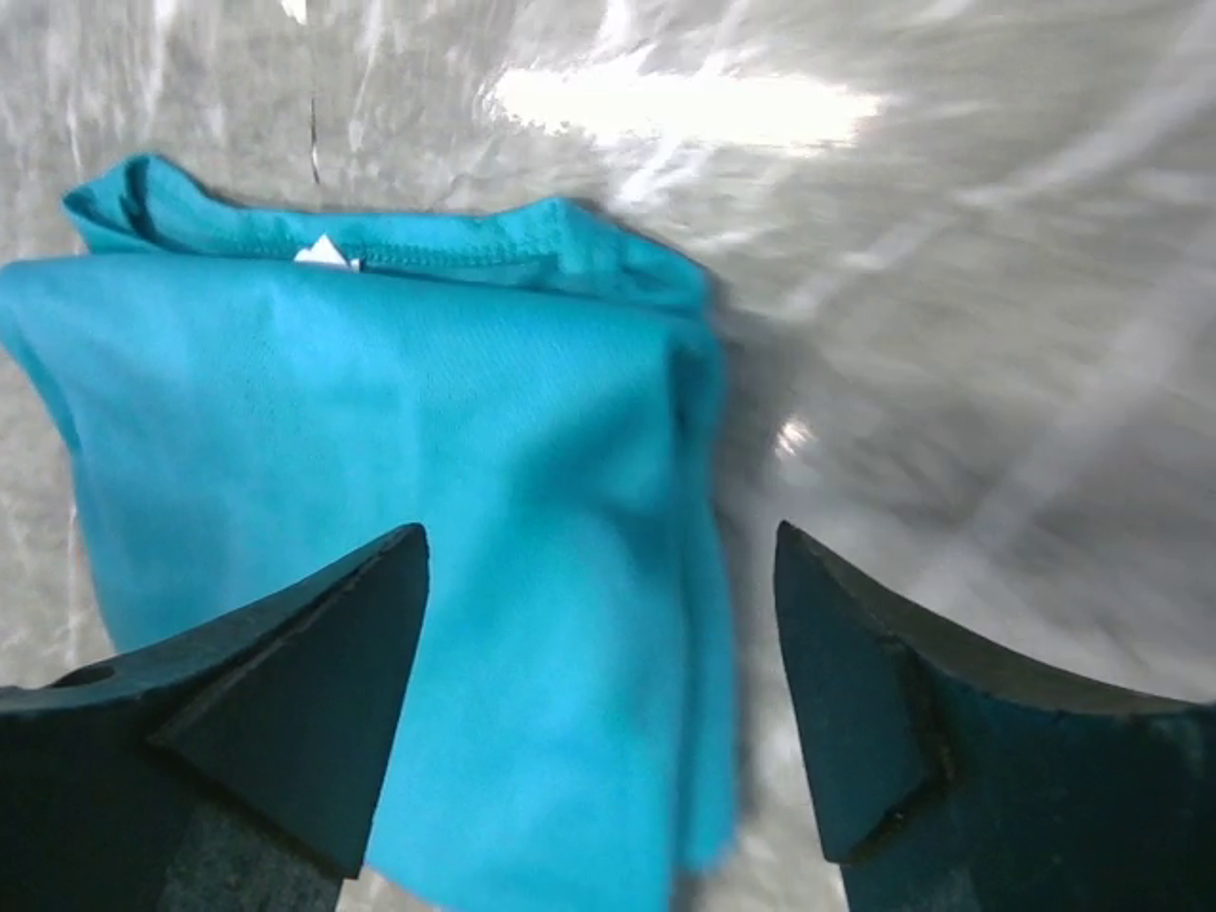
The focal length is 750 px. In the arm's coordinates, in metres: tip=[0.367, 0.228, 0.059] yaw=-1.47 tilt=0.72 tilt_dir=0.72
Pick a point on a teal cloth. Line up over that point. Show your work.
Teal cloth: pixel (504, 388)
Spot straight below the gripper: (620, 526)
Offset right in the image ≈ -0.027 m
Offset up in the image ≈ 0.027 m
Image right, in the arm's axes = (cos(yaw), sin(yaw)) = (cos(-1.47), sin(-1.47)) = (0.101, -0.995)
Image up, in the arm's axes = (-sin(yaw), cos(yaw)) = (0.995, 0.101)
Move = offset right × image right + offset up × image up = -0.027 × (0.101, -0.995) + 0.027 × (0.995, 0.101) = (0.024, 0.030) m
New position = tip + move = (0.367, 0.228) + (0.024, 0.030) = (0.391, 0.258) m
Length of the move = √(0.024² + 0.030²) = 0.038 m
Lined up already (within 0.02 m)? 0.038 ≥ 0.02, so no
